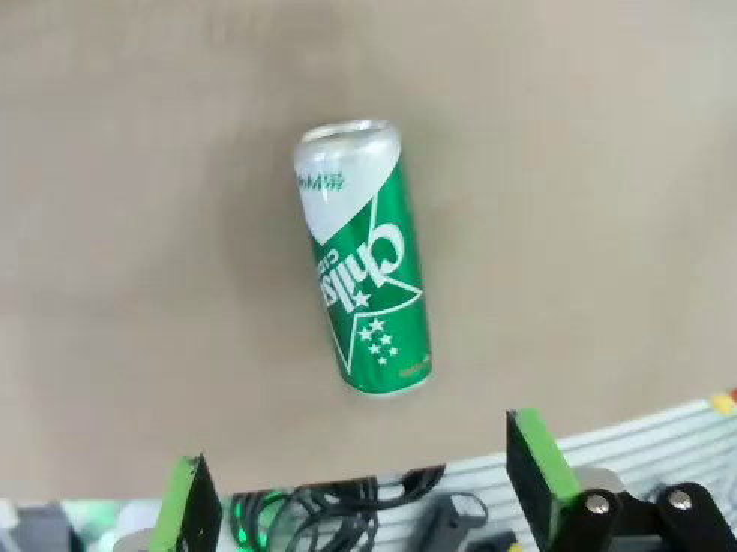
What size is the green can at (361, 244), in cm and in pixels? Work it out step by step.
Real size ≈ 13.4 cm
Endpoints: (342, 124), (387, 395)
Apparent size = √((387 - 342)² + (395 - 124)²) = 275 px
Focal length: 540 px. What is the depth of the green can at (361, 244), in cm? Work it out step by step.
Distance = focal length × real size / apparent size = 540 × 13.4 / 275 = 26.3 cm
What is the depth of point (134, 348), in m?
0.284
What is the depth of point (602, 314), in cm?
32.5
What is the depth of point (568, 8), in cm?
24.7
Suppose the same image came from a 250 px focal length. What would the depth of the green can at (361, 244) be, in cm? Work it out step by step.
Distance = focal length × real size / apparent size = 250 × 13.4 / 275 = 12.2 cm
